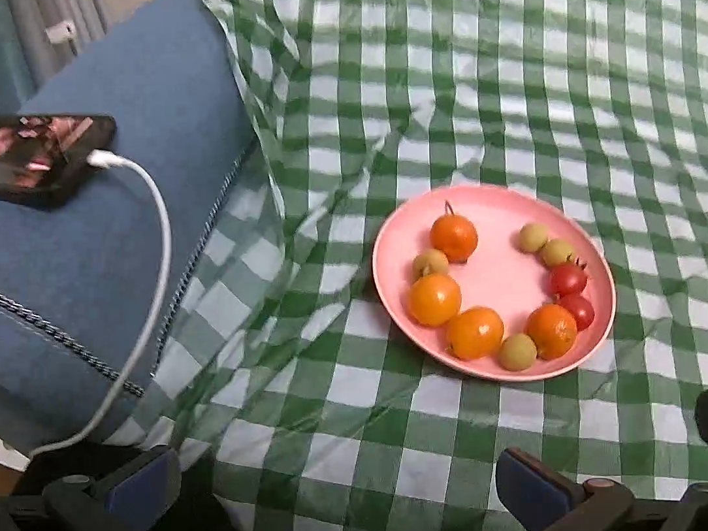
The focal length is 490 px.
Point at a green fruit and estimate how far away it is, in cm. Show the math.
Position in the image: (518, 352)
Endpoints: (503, 368), (532, 339)
Apparent size = √((532 - 503)² + (368 - 339)²) = 41 px
Real size ≈ 2.9 cm
Depth = focal length · real size / apparent size = 490 · 2.9 / 41 = 34.7 cm
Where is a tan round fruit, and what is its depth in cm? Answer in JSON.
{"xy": [558, 251], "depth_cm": 36.9}
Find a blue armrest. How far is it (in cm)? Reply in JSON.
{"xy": [18, 307], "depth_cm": 21.1}
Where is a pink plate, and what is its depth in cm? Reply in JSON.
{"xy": [501, 278], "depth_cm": 37.8}
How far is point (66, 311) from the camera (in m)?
0.230
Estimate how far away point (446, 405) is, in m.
0.323
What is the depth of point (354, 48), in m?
0.516
